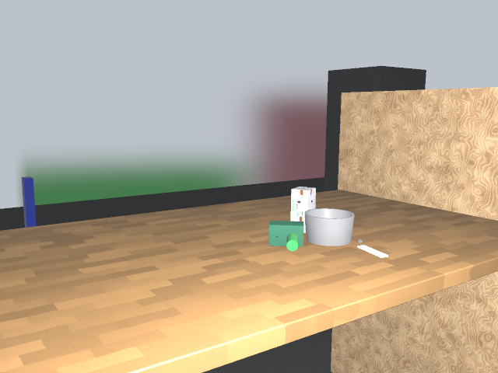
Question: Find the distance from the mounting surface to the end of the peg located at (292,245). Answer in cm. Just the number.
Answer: 5.3

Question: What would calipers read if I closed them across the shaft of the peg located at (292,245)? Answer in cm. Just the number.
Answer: 2.3

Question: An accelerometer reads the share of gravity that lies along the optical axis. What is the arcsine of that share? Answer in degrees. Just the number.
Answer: 9

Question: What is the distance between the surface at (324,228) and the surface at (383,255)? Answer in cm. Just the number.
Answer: 13.2

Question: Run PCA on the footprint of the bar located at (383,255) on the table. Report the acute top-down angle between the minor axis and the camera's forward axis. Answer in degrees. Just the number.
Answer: 67

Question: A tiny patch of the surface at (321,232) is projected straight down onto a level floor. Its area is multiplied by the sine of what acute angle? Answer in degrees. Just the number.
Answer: 5

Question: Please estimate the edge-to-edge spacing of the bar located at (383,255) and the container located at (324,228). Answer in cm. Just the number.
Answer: 2.7

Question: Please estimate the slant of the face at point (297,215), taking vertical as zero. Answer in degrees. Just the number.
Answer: 0

